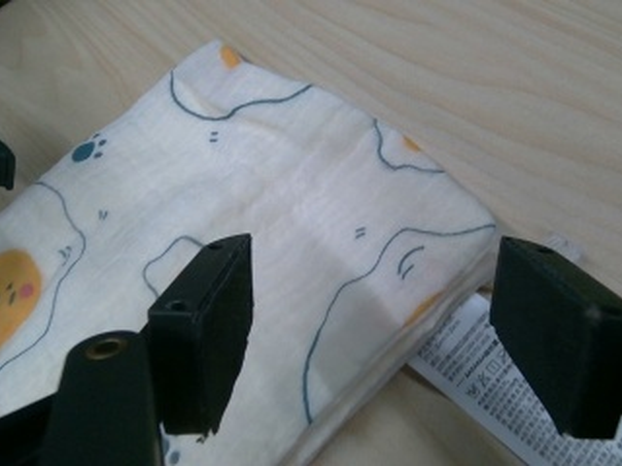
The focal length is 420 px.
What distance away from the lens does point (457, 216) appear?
12.4 centimetres

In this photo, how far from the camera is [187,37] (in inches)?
8.11

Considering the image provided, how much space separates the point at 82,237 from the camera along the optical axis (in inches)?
6.25

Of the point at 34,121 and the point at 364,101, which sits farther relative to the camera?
the point at 34,121

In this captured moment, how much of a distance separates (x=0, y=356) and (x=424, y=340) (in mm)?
140

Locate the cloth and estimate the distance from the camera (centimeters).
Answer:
(288,245), 14.1 centimeters

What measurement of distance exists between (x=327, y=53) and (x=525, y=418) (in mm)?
158

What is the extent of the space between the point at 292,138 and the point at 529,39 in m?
0.11

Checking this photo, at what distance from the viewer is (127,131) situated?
0.568ft

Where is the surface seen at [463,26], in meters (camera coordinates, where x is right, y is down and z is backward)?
(0.065, -0.088, -0.176)

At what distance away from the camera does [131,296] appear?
14.0cm

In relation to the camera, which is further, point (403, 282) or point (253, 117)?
point (253, 117)

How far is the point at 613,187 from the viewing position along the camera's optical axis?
13.7 cm

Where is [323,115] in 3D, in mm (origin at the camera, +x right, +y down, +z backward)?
(4, -39, -141)

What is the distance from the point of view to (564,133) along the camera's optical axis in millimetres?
148

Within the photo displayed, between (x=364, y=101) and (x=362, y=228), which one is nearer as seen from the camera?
(x=362, y=228)

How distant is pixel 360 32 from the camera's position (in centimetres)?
18.6

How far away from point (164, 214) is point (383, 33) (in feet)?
0.40

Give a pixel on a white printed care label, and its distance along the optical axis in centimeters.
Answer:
[484, 373], 12.4 centimeters
